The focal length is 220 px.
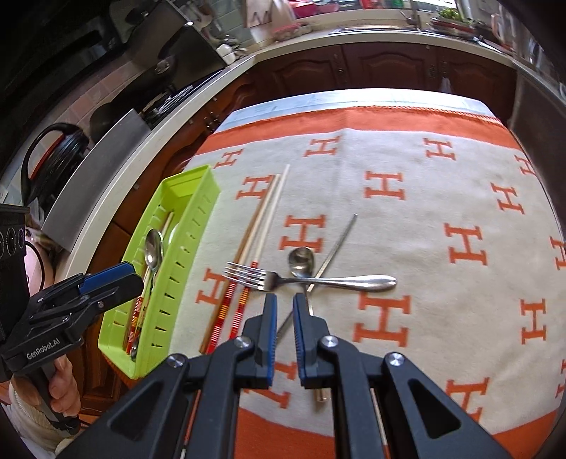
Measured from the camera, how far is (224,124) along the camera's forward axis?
489 mm

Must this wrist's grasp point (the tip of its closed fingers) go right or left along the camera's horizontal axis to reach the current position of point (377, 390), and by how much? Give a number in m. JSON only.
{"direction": "right", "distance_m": 0.035}

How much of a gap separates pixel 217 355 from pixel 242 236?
193 mm

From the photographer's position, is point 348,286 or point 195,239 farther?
point 195,239

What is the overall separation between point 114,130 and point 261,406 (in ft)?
1.866

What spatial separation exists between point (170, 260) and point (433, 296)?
0.888 ft

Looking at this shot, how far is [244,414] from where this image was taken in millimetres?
147

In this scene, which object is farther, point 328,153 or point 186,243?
point 328,153

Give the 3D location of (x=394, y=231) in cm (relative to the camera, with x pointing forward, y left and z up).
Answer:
(19.2, -10.8, 1.2)

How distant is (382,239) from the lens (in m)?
0.193

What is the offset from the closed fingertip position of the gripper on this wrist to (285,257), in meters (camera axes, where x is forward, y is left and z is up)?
(0.091, 0.000, 0.022)

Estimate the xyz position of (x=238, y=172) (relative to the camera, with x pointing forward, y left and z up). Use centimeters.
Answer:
(32.8, 7.2, 11.3)

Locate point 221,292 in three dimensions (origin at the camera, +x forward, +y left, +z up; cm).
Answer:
(22.0, 6.7, -5.2)

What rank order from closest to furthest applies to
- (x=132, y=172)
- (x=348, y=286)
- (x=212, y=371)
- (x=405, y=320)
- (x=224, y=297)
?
(x=212, y=371) → (x=405, y=320) → (x=348, y=286) → (x=224, y=297) → (x=132, y=172)

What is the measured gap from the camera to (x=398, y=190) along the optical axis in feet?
0.699

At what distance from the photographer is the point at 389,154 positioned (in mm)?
244

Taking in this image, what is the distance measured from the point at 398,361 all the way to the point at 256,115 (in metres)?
0.528

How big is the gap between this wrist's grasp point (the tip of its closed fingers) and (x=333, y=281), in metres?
0.074

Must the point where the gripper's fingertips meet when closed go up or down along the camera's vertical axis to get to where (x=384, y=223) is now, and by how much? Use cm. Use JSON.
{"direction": "up", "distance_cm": 5.6}

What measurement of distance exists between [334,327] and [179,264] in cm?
18.9

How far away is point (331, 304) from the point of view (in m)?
0.180

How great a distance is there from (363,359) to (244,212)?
0.769 ft

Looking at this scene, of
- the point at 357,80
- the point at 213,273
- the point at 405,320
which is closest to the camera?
the point at 405,320

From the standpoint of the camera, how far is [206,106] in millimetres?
513

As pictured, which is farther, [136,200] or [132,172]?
[136,200]

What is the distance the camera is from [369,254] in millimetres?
191

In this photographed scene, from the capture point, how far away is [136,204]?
392 millimetres
